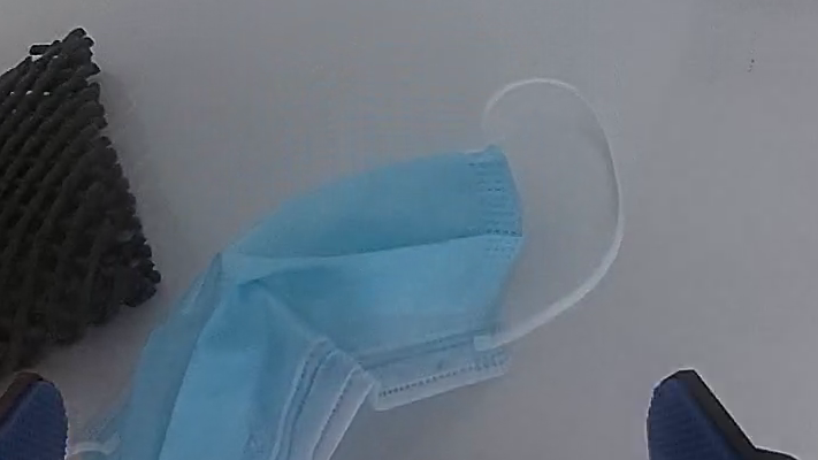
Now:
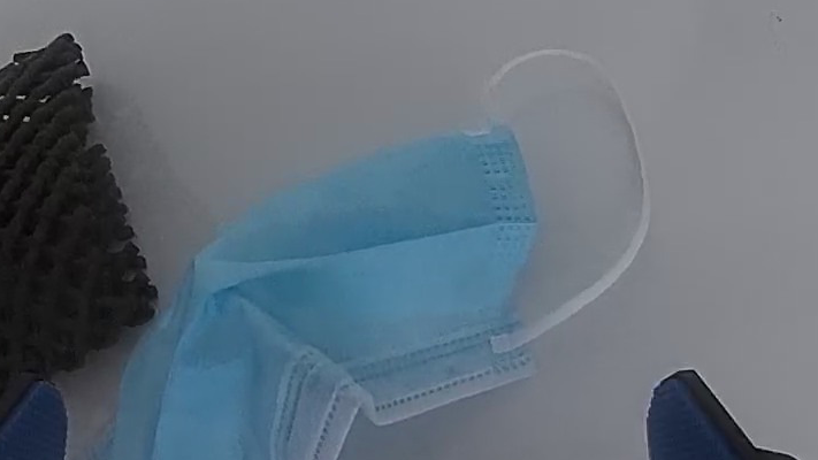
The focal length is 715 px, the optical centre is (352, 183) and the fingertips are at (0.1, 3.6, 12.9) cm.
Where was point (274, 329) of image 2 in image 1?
[292, 318]
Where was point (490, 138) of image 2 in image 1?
[484, 157]
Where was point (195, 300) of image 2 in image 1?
[221, 290]
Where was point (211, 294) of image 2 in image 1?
[237, 285]
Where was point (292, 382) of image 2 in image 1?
[309, 367]
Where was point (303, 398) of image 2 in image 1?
[316, 382]
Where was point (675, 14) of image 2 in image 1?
[659, 51]
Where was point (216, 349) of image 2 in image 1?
[238, 334]
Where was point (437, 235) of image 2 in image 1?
[436, 242]
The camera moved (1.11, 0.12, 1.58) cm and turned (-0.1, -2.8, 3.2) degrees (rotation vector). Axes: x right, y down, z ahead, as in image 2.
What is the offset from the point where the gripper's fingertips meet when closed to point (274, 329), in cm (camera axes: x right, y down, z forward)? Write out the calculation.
In image 1: (292, 318)
Lens distortion: small
Corrected for the turn = (292, 318) rotated by (0.1, 2.8, -3.2) degrees = (335, 319)
Disparity in x = 335 - 274 = 61 px
Pixels from centre = 335 - 352 = -17 px
Depth = (focal length × move right - pixels from centre × move ahead) / disparity = (715 × 1.11 - (-17) × 1.58) / 61 = (793.65 - (-26.86)) / 61 = 820.51 / 61 = 13.5 cm
Right of the camera = (x - centre x) × depth / focal length = (274 - 352) × 13.5 / 715 = -1.5 cm
Down from the camera = (y - centre y) × depth / focal length = (329 - 183) × 13.5 / 715 = 2.8 cm
From the fingertips = (right, down, depth) - fingertips = (-1.5, 2.8, 13.5) - (0.1, 3.6, 12.9) = (-1.6, -0.8, 0.6) cm
Between the fingers? maybe
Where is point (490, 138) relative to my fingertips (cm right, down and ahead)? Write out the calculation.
In image 1: (484, 157)
Lens distortion: small
Corrected for the turn = (484, 157) rotated by (0.1, 2.8, -3.2) degrees = (519, 147)
Disparity in x = 519 - 490 = 29 px
Pixels from centre = 519 - 352 = 167 px
Depth = (focal length × move right - pixels from centre × move ahead) / disparity = (715 × 1.11 - 167 × 1.58) / 29 = (793.65 - 263.86) / 29 = 529.79 / 29 = 18.3 cm
Right of the camera = (x - centre x) × depth / focal length = (490 - 352) × 18.3 / 715 = 3.5 cm
Down from the camera = (y - centre y) × depth / focal length = (138 - 183) × 18.3 / 715 = -1.2 cm
From the fingertips = (right, down, depth) - fingertips = (3.5, -1.2, 18.3) - (0.1, 3.6, 12.9) = (3.4, -4.8, 5.4) cm
Between the fingers? no
